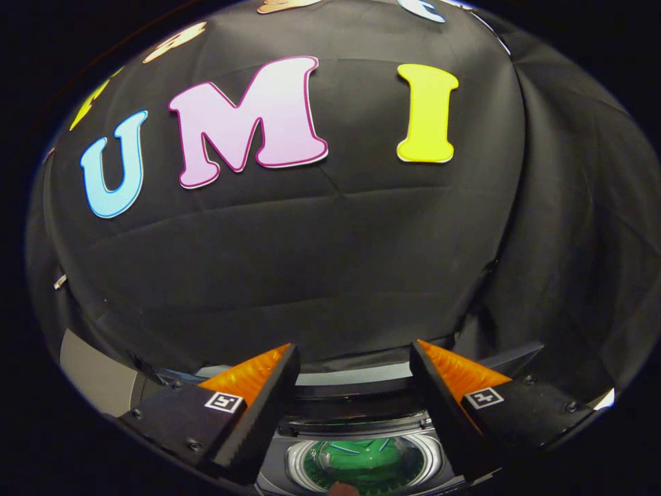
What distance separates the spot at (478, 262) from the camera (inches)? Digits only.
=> 25.1
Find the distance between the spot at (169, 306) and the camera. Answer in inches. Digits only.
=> 24.8
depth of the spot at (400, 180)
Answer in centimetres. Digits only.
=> 50.8
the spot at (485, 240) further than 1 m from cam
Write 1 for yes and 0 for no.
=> 0
